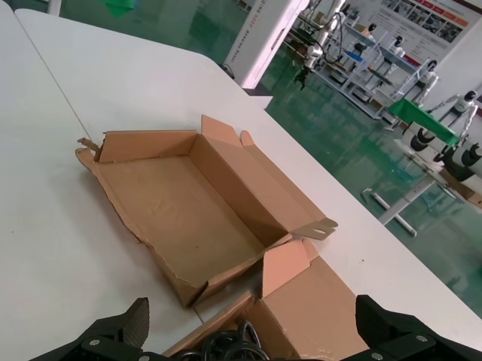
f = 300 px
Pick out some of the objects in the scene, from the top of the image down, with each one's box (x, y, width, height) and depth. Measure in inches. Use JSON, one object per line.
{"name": "wall poster", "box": [348, 0, 133, 65], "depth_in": 150.5}
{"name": "white humanoid robot", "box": [340, 23, 37, 47], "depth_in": 165.2}
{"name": "brown cardboard box", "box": [354, 24, 15, 12], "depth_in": 166.8}
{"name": "white humanoid robot", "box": [376, 35, 30, 52], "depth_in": 156.5}
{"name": "white humanoid robot", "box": [406, 60, 33, 48], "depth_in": 141.2}
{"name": "white humanoid robot", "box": [402, 90, 76, 72], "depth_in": 57.5}
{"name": "green cloth", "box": [389, 99, 70, 46], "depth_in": 137.1}
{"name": "brown cardboard box", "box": [76, 116, 261, 189], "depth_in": 18.1}
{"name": "brown cardboard box", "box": [440, 168, 42, 40], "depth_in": 54.0}
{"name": "brown cardboard box", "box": [165, 240, 203, 121], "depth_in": 13.9}

